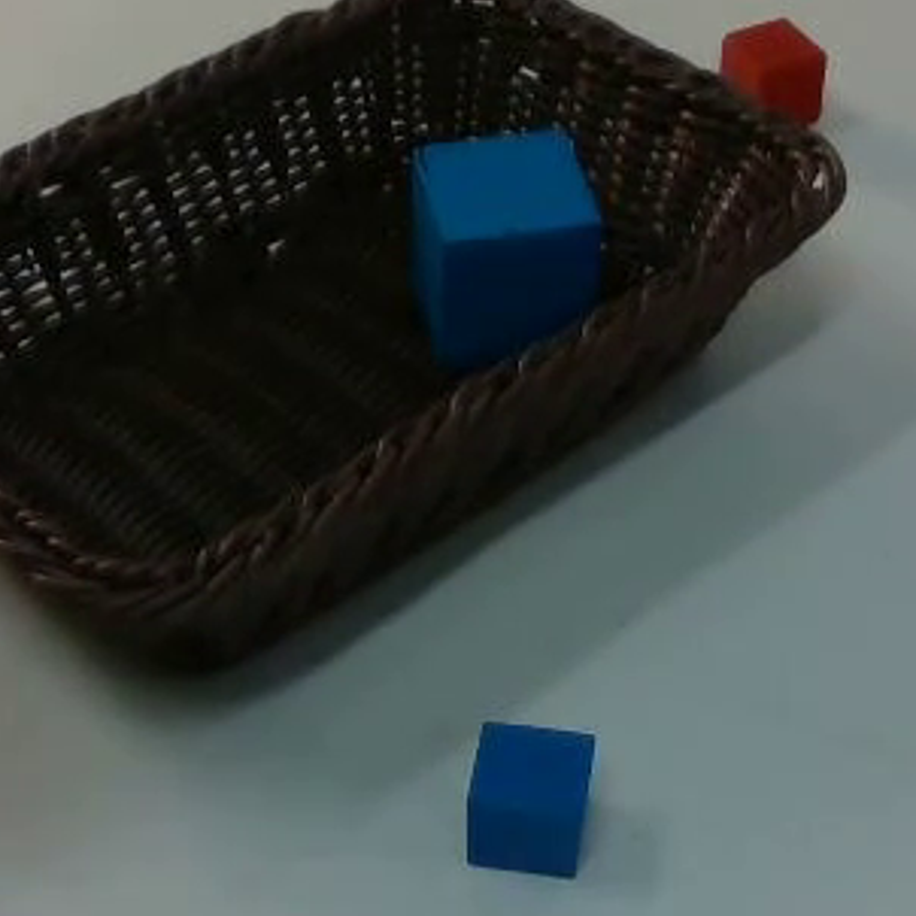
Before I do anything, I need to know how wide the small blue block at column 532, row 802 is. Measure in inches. 1.2 inches.
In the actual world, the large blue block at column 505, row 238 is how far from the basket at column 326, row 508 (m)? 0.125 metres.
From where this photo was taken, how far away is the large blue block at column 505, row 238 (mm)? 552 millimetres.
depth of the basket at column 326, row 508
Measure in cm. 48.0 centimetres.
